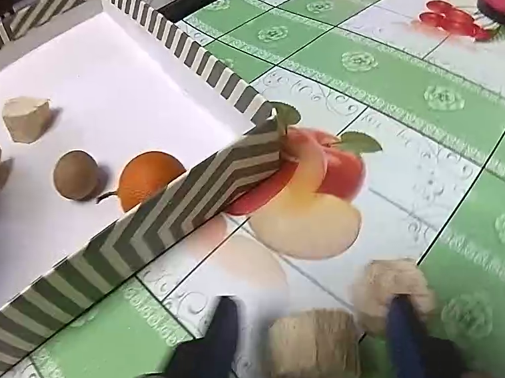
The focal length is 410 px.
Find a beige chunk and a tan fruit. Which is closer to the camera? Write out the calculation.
Beige chunk: pixel (313, 351), depth ≈ 11.4 cm
Tan fruit: pixel (76, 174), depth ≈ 16.1 cm
Comparison: 11.4 < 16.1
Answer: beige chunk
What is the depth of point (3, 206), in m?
0.168
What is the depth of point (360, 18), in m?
0.272
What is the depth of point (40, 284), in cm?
11.3
